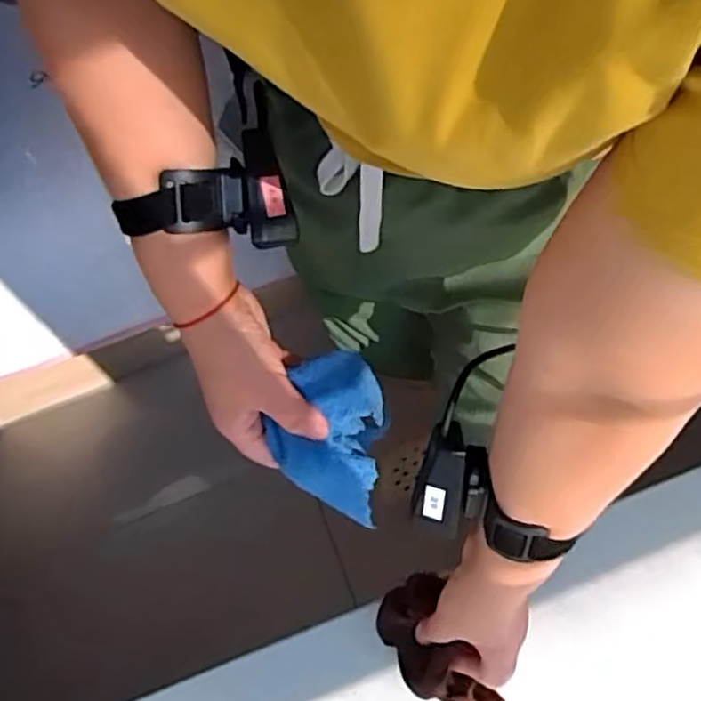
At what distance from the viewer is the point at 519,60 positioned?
19.3 centimetres

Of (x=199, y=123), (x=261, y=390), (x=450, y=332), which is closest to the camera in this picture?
(x=199, y=123)

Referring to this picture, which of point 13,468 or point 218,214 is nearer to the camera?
point 218,214

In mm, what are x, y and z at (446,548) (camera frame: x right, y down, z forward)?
(158, 327, 1177)

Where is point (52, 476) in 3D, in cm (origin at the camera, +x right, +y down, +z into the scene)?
(-58.7, 24.8, 140.5)

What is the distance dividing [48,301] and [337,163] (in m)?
0.64

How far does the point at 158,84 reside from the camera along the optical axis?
37.8 centimetres

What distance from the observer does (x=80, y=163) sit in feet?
3.07

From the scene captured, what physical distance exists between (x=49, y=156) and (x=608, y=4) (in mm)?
888

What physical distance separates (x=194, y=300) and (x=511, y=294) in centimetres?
23.1

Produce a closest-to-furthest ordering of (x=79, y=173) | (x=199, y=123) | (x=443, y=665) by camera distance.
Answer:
1. (x=199, y=123)
2. (x=443, y=665)
3. (x=79, y=173)

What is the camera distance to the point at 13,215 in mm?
897

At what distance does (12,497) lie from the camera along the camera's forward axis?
1.35 m

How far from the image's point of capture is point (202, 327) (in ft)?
1.42

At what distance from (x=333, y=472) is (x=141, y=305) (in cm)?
60.7

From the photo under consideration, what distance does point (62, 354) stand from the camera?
3.428 feet

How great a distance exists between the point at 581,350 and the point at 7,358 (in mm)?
908

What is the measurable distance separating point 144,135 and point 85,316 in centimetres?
63.3

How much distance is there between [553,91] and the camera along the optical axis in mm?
184

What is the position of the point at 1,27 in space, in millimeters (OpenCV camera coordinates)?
(-518, -480, 1057)

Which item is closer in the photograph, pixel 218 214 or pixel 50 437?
pixel 218 214

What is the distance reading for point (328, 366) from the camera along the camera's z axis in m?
0.48

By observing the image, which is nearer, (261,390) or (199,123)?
(199,123)
